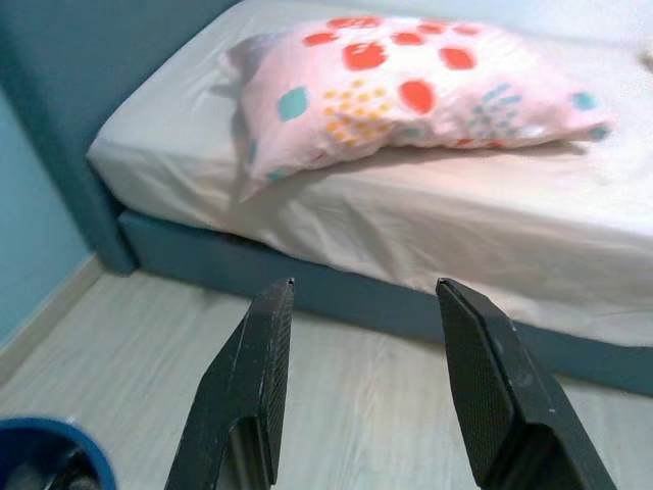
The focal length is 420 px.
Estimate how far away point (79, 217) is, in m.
0.919
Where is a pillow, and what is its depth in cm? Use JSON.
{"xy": [339, 89], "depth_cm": 61.0}
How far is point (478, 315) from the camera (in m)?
0.087
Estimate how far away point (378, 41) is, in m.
0.657
